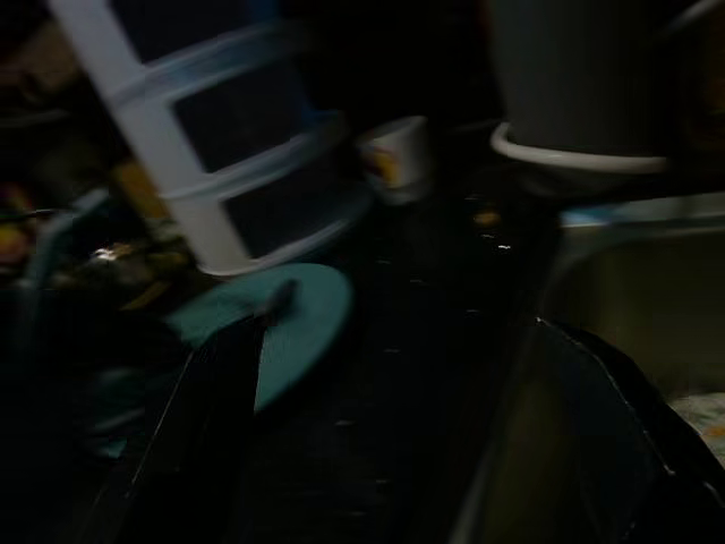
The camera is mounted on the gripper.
Depth of the surface at column 307, row 277 from the viewer? Answer in centimeters. Just the number.
40.5
Does the gap between the lens and the surface at column 417, row 397 exceed 10 cm? (Y/N)
Y
Need depth of the surface at column 489, row 468 from the camera. Answer in centimeters. Just the number.
22.3
which is nearer, the surface at column 220, row 271 or the surface at column 529, row 373
surface at column 529, row 373
Going by depth from the camera, is the surface at column 719, row 500 the nearer one relative to the surface at column 458, row 502? (Y/N)
Y
